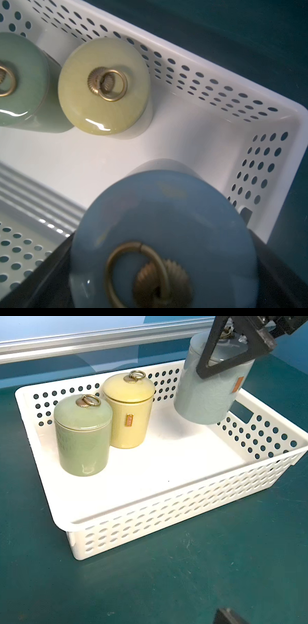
Give the depth of the pale blue tea canister seen at x=206, y=395 relative to the camera. 0.323 meters.
Is the camera closer to the yellow canister seen at x=129, y=413 than to the white perforated basket seen at x=169, y=515? Write 1 for yes and 0 for no. 0
If you stretched a string from the pale blue tea canister seen at x=206, y=395 straight to the white perforated basket seen at x=169, y=515, how long would it be? 0.150 meters.
From this vantage point, how far off is the green canister seen at x=83, y=436? 0.287 meters.
Camera-to-point at x=20, y=353 range? 0.422 meters.
What's the distance from my viewpoint to the point at x=157, y=566? 0.268 meters.
Can you tell how far the point at x=85, y=592 is from the camera? 0.230 meters.
